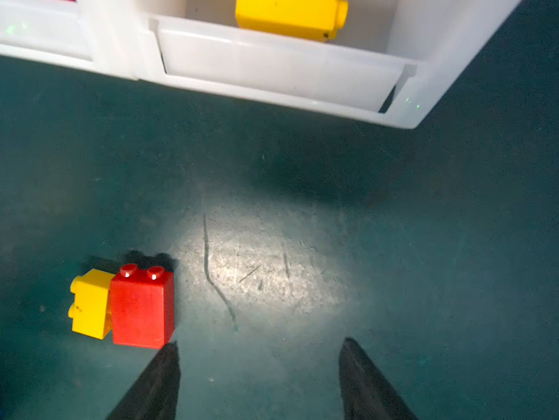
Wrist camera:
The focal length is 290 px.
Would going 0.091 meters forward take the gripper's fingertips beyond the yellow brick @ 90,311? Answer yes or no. yes
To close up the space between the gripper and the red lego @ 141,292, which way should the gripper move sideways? left
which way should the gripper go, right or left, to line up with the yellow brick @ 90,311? left
